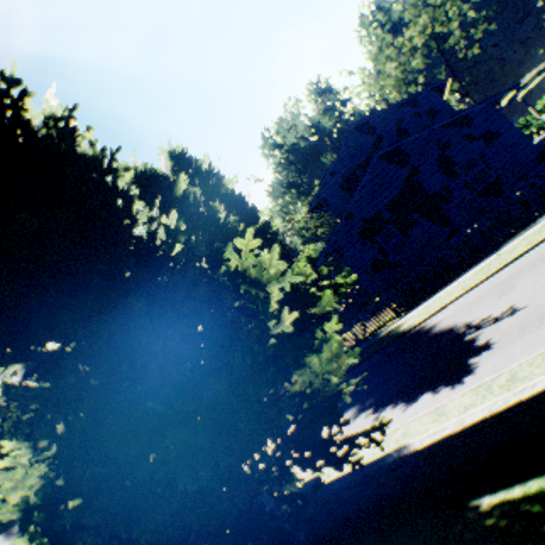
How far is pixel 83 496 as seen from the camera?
8131 mm

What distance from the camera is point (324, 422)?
29.0ft

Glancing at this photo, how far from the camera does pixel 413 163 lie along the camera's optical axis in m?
28.3

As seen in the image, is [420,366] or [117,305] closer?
[117,305]

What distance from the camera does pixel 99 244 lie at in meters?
9.35

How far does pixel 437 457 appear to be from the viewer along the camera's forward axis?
8.84 metres

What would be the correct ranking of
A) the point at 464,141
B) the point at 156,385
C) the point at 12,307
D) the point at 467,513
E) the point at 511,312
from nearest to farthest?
the point at 467,513
the point at 12,307
the point at 156,385
the point at 511,312
the point at 464,141

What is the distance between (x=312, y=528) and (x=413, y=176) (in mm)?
21104

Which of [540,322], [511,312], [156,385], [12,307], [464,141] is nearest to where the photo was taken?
[12,307]

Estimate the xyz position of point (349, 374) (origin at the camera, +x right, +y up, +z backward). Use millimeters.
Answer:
(3039, -4262, -23411)

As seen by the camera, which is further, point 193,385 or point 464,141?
point 464,141

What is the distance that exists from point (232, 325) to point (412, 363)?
9.21 metres

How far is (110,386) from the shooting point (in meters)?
8.75

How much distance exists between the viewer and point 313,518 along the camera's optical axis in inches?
419

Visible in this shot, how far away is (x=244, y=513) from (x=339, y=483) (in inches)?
70.5

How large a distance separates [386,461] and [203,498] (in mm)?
3152

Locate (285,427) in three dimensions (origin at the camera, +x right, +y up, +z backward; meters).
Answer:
(0.17, -2.98, -10.65)

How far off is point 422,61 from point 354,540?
65.6 metres

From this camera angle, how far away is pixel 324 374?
11002 millimetres

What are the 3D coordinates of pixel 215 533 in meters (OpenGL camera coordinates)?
(-0.92, -4.02, -8.39)

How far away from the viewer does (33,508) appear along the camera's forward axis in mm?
7565

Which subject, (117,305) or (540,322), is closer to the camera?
(117,305)

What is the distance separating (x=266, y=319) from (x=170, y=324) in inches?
82.7
